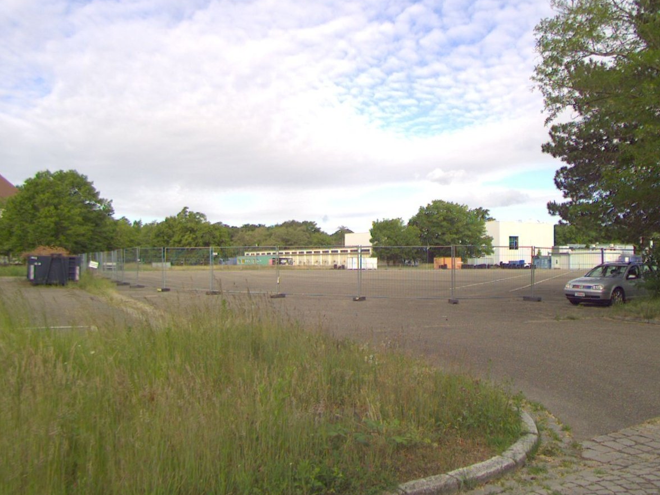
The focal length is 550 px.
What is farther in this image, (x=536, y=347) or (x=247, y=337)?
(x=536, y=347)

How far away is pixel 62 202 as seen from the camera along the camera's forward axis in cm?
7258

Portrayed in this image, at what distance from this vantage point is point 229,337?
6.93 metres

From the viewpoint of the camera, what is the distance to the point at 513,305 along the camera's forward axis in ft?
57.2

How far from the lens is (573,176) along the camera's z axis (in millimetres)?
24623

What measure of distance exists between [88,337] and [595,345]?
8.03 meters

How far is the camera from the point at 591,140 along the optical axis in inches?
880

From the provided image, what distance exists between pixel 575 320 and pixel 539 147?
41.5ft

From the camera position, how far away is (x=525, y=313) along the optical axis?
616 inches

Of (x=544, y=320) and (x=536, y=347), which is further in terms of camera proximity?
(x=544, y=320)

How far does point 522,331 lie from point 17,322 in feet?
30.5

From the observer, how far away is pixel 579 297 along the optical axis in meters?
18.4

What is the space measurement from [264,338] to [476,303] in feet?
39.8

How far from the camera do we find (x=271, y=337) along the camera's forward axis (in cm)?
755

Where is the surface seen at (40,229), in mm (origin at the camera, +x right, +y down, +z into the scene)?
(-35630, -2094, 69386)

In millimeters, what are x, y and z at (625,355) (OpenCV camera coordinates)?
(4671, 1638, 8608)

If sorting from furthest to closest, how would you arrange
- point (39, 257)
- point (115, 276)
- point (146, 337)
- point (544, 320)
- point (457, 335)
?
1. point (115, 276)
2. point (39, 257)
3. point (544, 320)
4. point (457, 335)
5. point (146, 337)

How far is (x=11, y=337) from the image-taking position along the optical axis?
198 inches

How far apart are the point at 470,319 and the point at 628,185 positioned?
6.90 metres

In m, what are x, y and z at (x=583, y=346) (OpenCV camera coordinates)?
(4.38, 1.64, 9.44)

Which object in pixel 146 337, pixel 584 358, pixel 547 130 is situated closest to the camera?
pixel 146 337

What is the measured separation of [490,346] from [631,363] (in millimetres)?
2204
